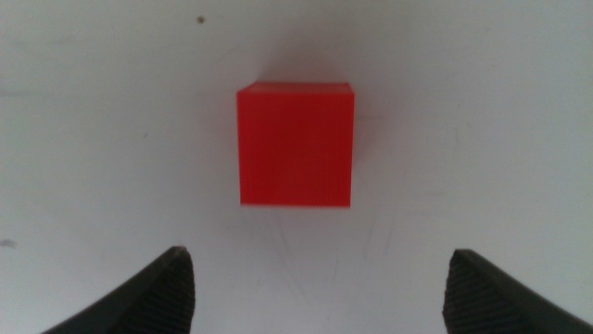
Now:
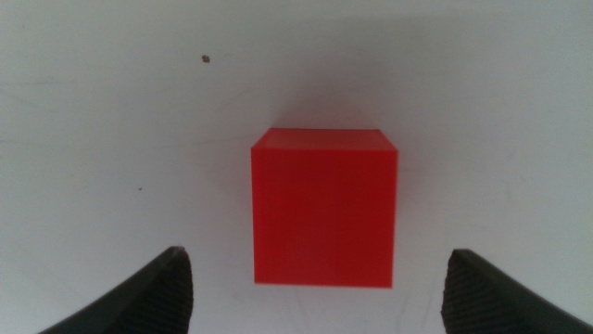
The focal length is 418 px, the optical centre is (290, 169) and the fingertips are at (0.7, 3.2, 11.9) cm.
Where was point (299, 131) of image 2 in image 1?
[280, 83]
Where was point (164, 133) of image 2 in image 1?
[165, 86]
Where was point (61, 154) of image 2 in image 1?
[77, 106]
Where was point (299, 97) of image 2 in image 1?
[280, 54]
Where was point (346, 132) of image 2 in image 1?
[319, 84]
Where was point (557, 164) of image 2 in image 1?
[498, 112]
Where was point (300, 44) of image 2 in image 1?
[281, 7]
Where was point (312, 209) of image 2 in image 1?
[285, 144]
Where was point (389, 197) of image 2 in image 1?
[345, 132]
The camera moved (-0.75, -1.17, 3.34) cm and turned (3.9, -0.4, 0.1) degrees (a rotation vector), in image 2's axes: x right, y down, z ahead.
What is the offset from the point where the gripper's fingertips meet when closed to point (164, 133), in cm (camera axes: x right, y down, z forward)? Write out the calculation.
Same point in image 1: (165, 86)
Lens distortion: small
With the camera's turn undone = (165, 86) rotated by (-3.9, 0.4, -0.1) degrees = (169, 116)
Shift in y = 116 - 133 = -17 px
Pixels from centre = 116 - 169 = -53 px
Depth = (focal length · move down - pixels from centre · move ahead) / shift = (418 · (-1.17) - (-53) · 3.34) / (-17) = (-489.06 - (-177.02)) / (-17) = -312.04 / (-17) = 18.4 cm
Right of the camera = (x - centre x) · depth / focal length = (164 - 290) · 18.4 / 418 = -5.5 cm
Down from the camera = (y - centre y) · depth / focal length = (133 - 169) · 18.4 / 418 = -1.6 cm
From the fingertips = (right, down, depth) - fingertips = (-5.5, -1.6, 18.4) - (0.7, 3.2, 11.9) = (-6.2, -4.8, 6.5) cm
Between the fingers? no
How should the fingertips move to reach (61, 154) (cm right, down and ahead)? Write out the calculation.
Same point in image 1: (77, 106)
Lens distortion: small
With the camera's turn undone = (77, 106) rotated by (-3.9, 0.4, -0.1) degrees = (82, 135)
Shift in x = 82 - 61 = 21 px
Pixels from centre = 82 - 290 = -208 px
Depth = (focal length · move right - pixels from centre · move ahead) / shift = (418 · (-0.75) - (-208) · 3.34) / 21 = (-313.5 - (-694.72)) / 21 = 381.22 / 21 = 18.2 cm
Right of the camera = (x - centre x) · depth / focal length = (61 - 290) · 18.2 / 418 = -10.0 cm
Down from the camera = (y - centre y) · depth / focal length = (154 - 169) · 18.2 / 418 = -0.7 cm
From the fingertips = (right, down, depth) - fingertips = (-10.0, -0.7, 18.2) - (0.7, 3.2, 11.9) = (-10.7, -3.9, 6.3) cm
Between the fingers? no
